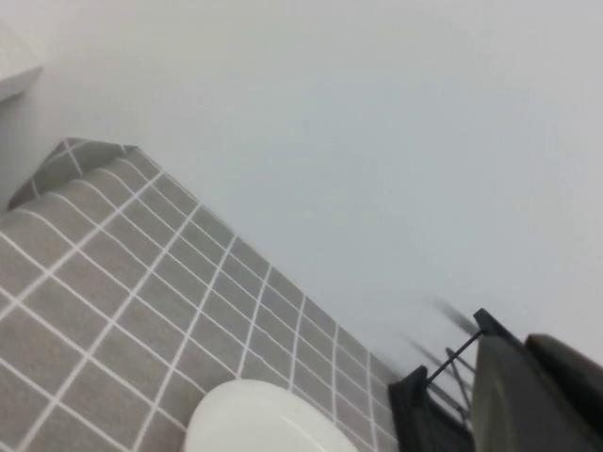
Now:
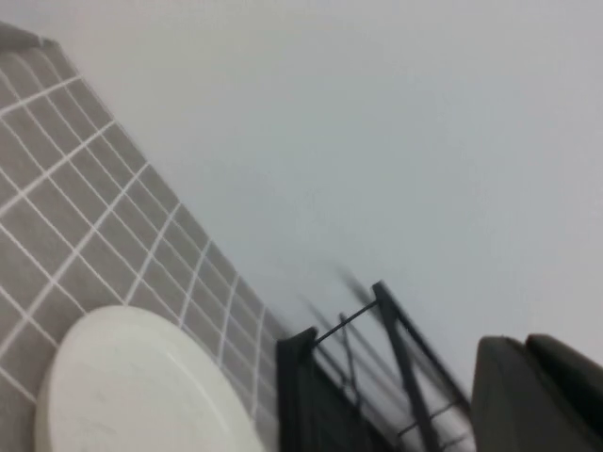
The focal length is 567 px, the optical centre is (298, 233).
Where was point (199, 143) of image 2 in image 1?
[278, 209]
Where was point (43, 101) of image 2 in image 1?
[136, 203]
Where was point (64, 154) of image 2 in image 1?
[162, 247]
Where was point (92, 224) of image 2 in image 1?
[197, 306]
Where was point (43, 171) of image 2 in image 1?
[147, 268]
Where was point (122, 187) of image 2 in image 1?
[217, 265]
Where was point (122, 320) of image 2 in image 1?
[237, 394]
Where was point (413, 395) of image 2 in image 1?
hidden
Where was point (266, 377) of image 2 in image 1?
[383, 424]
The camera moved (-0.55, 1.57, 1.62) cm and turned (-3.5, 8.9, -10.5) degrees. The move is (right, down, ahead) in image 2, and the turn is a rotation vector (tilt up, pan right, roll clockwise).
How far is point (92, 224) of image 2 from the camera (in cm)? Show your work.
In image 1: (197, 306)
Lens distortion: small
Without the rotation = (197, 306) rotated by (3.5, -8.9, 10.5) degrees = (95, 245)
Parallax in y = 245 - 224 = 21 px
Pixels from centre = 245 - 233 = 12 px
Depth = (focal length * move down - pixels from centre * move ahead) / parallax = (567 * 1.57 - 12 * 1.62) / 21 = (890.19 - 19.44) / 21 = 870.75 / 21 = 41.5 cm
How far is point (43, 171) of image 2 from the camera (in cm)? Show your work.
In image 1: (147, 268)
Lens distortion: small
Without the rotation = (147, 268) rotated by (3.5, -8.9, 10.5) degrees = (47, 196)
Parallax in y = 196 - 171 = 25 px
Pixels from centre = 196 - 233 = -37 px
Depth = (focal length * move down - pixels from centre * move ahead) / parallax = (567 * 1.57 - (-37) * 1.62) / 25 = (890.19 - (-59.94)) / 25 = 950.13 / 25 = 38.0 cm
